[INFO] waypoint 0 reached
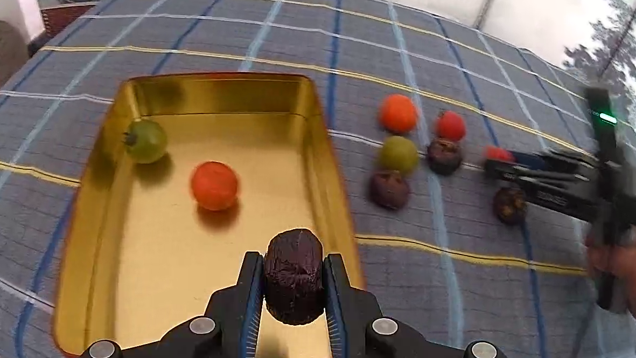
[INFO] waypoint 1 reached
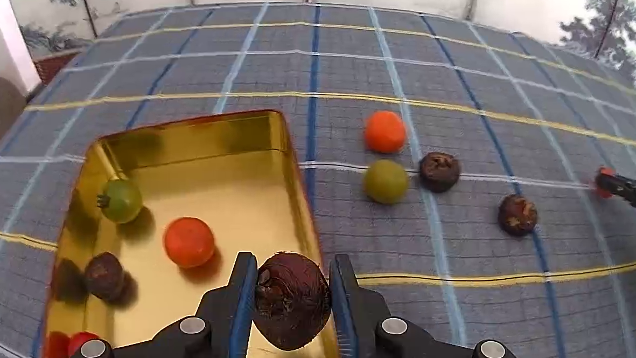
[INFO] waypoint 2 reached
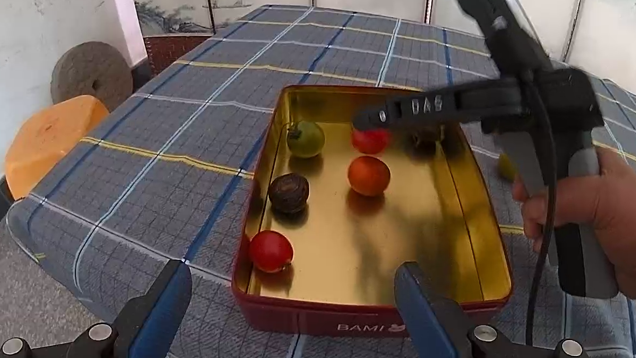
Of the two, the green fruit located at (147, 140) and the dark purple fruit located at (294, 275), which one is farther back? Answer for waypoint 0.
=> the green fruit
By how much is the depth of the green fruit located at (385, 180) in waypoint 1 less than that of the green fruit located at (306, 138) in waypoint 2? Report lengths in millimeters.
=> 56 mm
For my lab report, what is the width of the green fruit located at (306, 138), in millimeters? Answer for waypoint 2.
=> 37 mm
